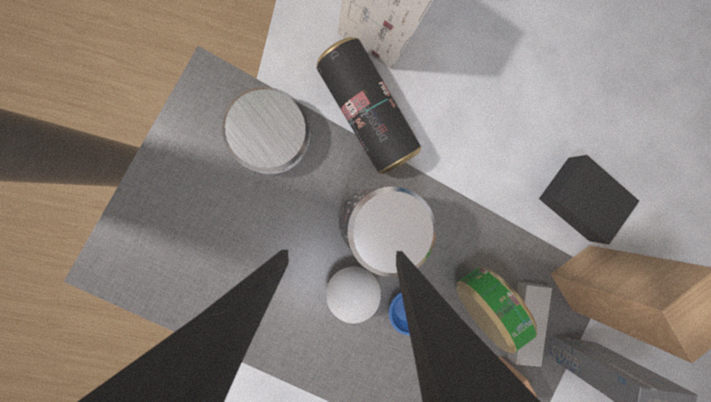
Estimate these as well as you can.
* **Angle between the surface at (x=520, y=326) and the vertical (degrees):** 86
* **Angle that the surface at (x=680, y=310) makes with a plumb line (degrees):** 90
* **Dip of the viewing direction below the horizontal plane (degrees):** 83
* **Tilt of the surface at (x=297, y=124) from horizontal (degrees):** 0
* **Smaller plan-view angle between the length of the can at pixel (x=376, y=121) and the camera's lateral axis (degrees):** 59
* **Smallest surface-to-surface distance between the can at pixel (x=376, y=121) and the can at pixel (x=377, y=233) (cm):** 1.6
